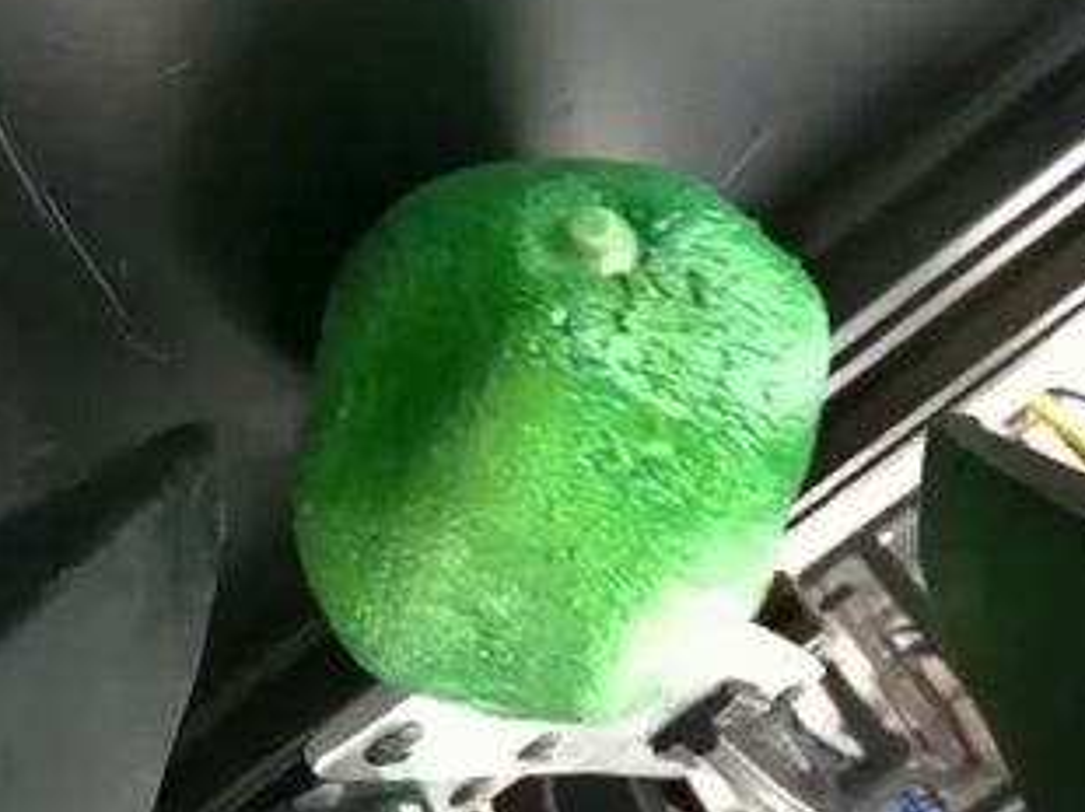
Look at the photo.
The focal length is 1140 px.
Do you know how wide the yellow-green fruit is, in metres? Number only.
0.047
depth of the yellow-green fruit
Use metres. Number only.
0.099
